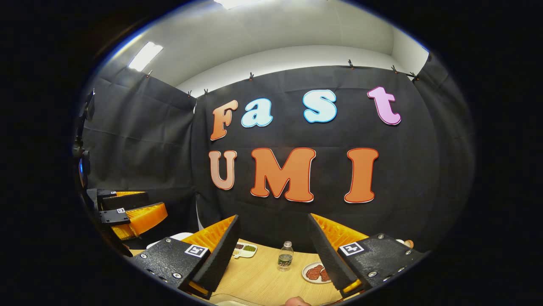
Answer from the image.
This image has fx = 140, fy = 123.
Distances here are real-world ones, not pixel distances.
<question>How far are the spot at pixel x=323, y=68 and the spot at pixel x=207, y=99 from each other?</question>
<answer>approx. 39.1 inches</answer>
<question>In this image, which is closer: the spot at pixel x=207, y=99 or the spot at pixel x=372, y=217?</question>
<answer>the spot at pixel x=372, y=217</answer>
<question>What's the z-distance of the spot at pixel x=246, y=106 from the camera?</question>
<answer>approx. 32.4 inches</answer>
<question>What is the depth value of the spot at pixel x=323, y=68?</question>
<answer>approx. 26.4 inches</answer>
<question>Checking: how far is the spot at pixel x=219, y=134 from my camera right now?</question>
<answer>approx. 33.7 inches</answer>
<question>Compute the norm of the vector from the spot at pixel x=246, y=106 to the spot at pixel x=372, y=217.</question>
<answer>approx. 41.3 inches</answer>
<question>Let me know the depth of the spot at pixel x=246, y=89.</question>
<answer>approx. 33.5 inches</answer>
